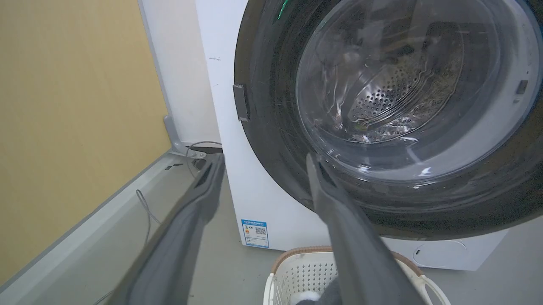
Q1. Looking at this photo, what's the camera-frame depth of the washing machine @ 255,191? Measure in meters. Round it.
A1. 0.49 m

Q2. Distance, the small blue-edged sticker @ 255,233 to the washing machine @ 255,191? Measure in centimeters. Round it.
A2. 15 cm

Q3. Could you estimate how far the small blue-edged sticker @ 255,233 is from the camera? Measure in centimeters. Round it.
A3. 56 cm

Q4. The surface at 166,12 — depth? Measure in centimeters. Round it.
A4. 86 cm

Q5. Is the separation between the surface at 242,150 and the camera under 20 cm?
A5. no

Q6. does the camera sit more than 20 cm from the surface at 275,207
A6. yes

